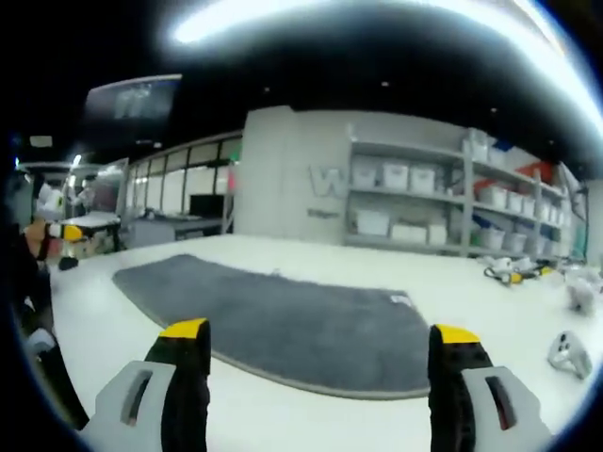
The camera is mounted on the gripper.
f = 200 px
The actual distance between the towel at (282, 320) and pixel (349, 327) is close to 11.1 centimetres.
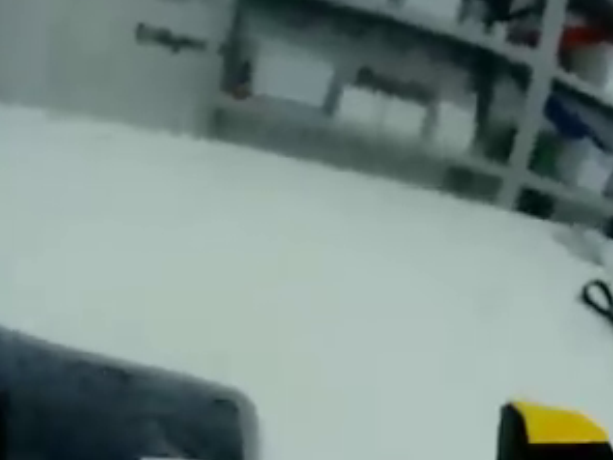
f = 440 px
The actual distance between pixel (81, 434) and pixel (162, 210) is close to 31.6 centimetres.
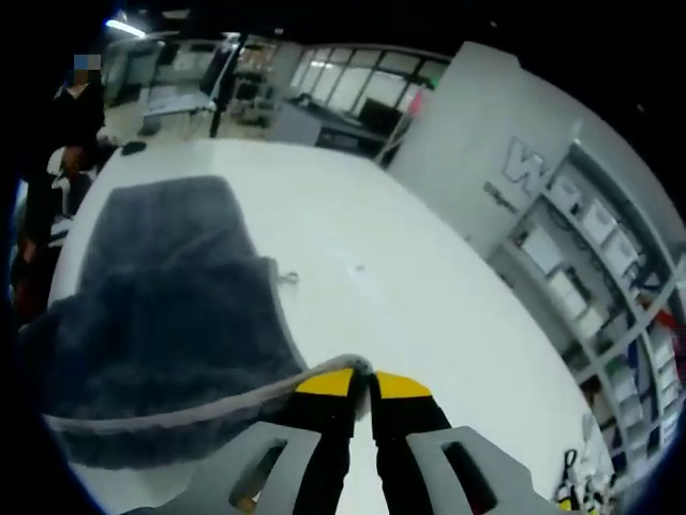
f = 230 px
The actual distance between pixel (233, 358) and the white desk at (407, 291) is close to 33.9 centimetres.
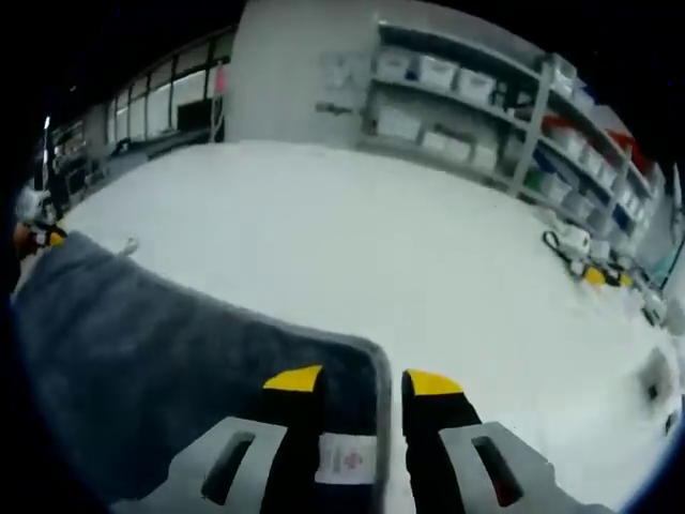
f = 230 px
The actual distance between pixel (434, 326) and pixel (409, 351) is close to 3.8 centimetres.
